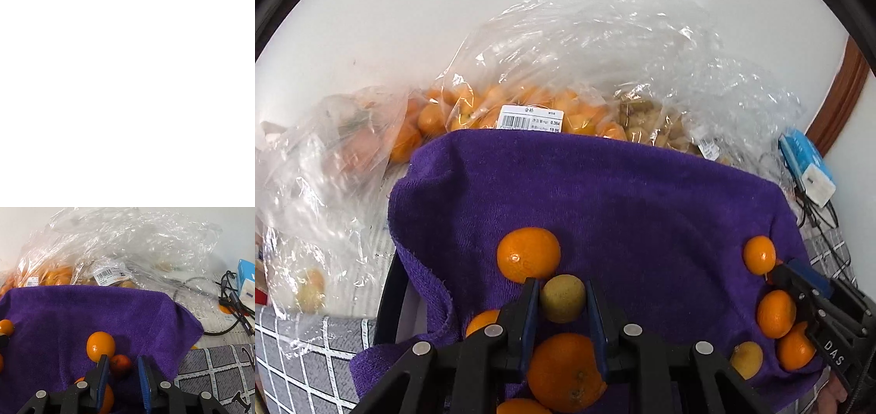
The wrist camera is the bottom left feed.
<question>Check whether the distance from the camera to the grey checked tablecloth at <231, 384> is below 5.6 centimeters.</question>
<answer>Nope</answer>
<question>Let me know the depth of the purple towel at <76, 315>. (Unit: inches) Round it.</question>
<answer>Roughly 7 inches</answer>
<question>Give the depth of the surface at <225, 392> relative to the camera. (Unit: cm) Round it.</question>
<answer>Roughly 10 centimeters</answer>
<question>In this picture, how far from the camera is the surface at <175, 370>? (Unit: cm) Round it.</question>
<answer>Roughly 10 centimeters</answer>
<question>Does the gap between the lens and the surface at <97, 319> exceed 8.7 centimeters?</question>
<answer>Yep</answer>
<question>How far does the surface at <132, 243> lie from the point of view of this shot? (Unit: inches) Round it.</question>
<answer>Roughly 9 inches</answer>
